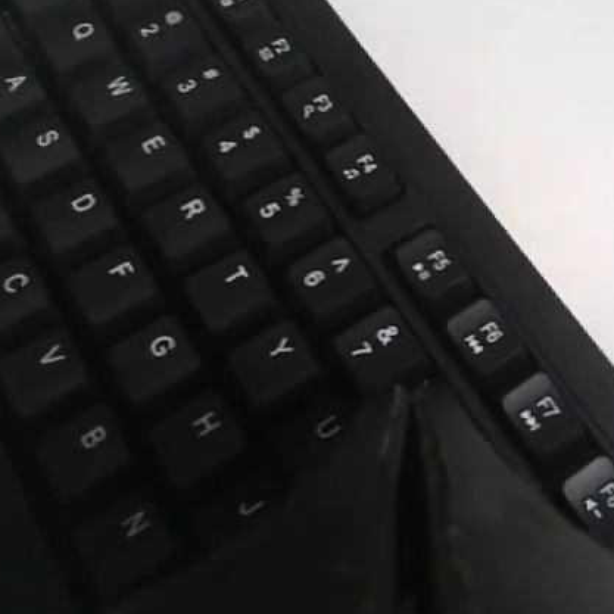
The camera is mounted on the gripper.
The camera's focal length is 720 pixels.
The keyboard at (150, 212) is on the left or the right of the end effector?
Left
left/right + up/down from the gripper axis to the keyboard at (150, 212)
Left: 54 mm, up: 31 mm
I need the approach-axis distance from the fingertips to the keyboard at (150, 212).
50 mm
